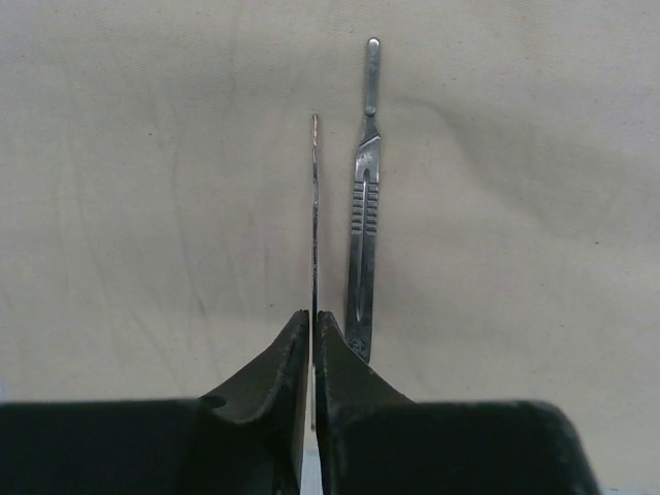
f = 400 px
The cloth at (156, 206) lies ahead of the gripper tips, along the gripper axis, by 3.6 centimeters.
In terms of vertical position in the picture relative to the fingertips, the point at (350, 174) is further up.
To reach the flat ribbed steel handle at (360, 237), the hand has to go right.
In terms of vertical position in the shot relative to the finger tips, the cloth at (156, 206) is further up.
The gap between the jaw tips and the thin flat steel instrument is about 4.1 centimeters.
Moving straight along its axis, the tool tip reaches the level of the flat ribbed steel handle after 2.6 centimeters.
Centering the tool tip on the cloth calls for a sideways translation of 6.1 centimeters to the left.
